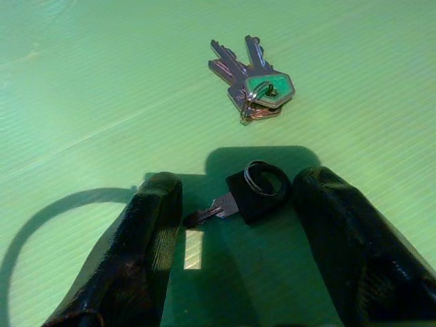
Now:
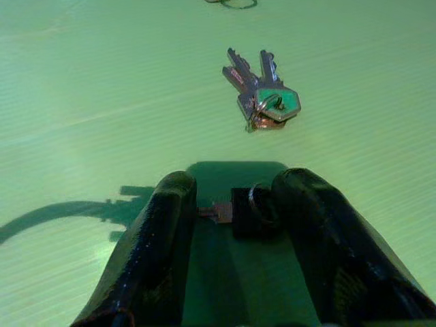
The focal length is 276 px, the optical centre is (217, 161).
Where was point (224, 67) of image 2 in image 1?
[209, 61]
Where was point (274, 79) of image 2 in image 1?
[263, 64]
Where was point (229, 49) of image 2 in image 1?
[212, 41]
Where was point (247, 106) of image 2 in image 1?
[239, 98]
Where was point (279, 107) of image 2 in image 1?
[272, 94]
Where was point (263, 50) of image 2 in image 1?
[248, 36]
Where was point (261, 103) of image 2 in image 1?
[251, 93]
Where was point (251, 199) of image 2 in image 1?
moved
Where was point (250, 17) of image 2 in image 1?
out of view
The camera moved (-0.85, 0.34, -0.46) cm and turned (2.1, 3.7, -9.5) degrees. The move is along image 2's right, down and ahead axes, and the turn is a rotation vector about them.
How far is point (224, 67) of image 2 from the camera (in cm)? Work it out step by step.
Same point in image 1: (209, 61)
Lens distortion: small
Corrected for the turn = (209, 61) rotated by (-2.1, -3.7, 9.5) degrees = (207, 71)
Parallax in x = 207 − 224 = -17 px
Pixels from centre = 207 − 217 = -10 px
Depth = (focal length × move right − pixels from centre × move ahead) / parallax = (276 × (-0.85) − (-10) × (-0.46)) / (-17) = (-234.6 − 4.6) / (-17) = -239.2 / (-17) = 14.1 cm
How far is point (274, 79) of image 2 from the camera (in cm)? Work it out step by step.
Same point in image 1: (263, 64)
Lens distortion: small
Corrected for the turn = (263, 64) rotated by (-2.1, -3.7, 9.5) degrees = (259, 83)
Parallax in x = 259 − 274 = -15 px
Pixels from centre = 259 − 217 = 42 px
Depth = (focal length × move right − pixels from centre × move ahead) / parallax = (276 × (-0.85) − 42 × (-0.46)) / (-15) = (-234.6 − (-19.32)) / (-15) = -215.28 / (-15) = 14.4 cm
